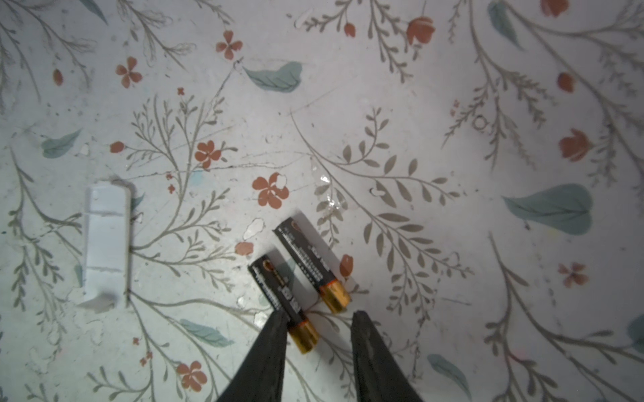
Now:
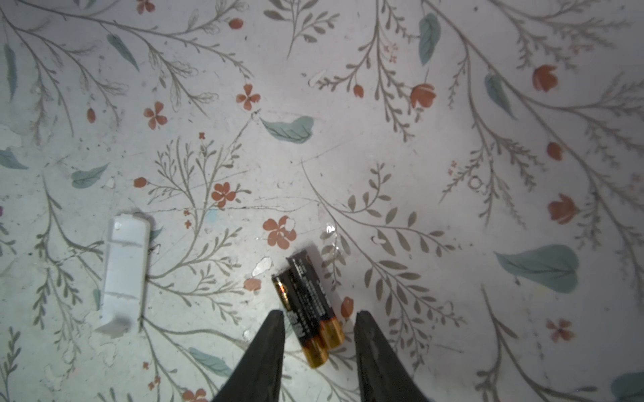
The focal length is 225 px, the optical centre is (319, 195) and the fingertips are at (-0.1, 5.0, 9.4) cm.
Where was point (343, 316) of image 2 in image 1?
[343, 275]
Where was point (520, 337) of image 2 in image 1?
[530, 284]
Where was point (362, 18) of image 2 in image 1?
out of view
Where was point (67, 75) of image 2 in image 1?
[28, 33]
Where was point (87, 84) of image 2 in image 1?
[51, 42]
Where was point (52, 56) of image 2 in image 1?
[11, 13]
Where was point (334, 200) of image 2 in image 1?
[328, 152]
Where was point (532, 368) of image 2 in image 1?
[543, 316]
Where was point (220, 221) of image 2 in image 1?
[206, 183]
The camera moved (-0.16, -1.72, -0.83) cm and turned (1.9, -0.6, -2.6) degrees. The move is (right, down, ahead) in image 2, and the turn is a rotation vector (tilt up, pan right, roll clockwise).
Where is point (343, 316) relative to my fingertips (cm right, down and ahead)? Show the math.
Match in image 1: (343, 275)
Lens distortion: small, but non-square pixels can throw off triangulation
Depth by eye ≈ 11.0 cm
Right of the camera ≈ 1.2 cm
Down from the camera ≈ 5.6 cm
From the fingertips = (right, down, depth) − fingertips = (1.2, 5.6, 11.0) − (-0.1, 5.0, 9.4) = (1.3, 0.6, 1.6) cm
If I closed now, would that point be between the fingertips? maybe
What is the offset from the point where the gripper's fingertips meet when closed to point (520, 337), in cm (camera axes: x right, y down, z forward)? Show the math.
Match in image 1: (530, 284)
Lens distortion: small, but non-square pixels can throw off triangulation
Depth by eye ≈ 10.0 cm
Right of the camera ≈ 8.9 cm
Down from the camera ≈ 5.9 cm
From the fingertips = (right, down, depth) − fingertips = (8.9, 5.9, 10.0) − (-0.1, 5.0, 9.4) = (9.0, 0.9, 0.6) cm
If I closed now, would that point be between the fingertips? no
